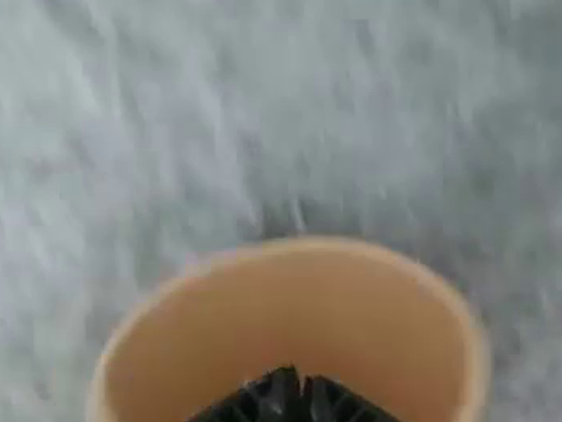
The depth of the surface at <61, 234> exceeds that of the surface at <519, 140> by 2.5 cm.
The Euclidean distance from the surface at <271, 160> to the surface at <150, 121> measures 2.8 cm.
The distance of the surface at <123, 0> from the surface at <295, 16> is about 3.6 cm.
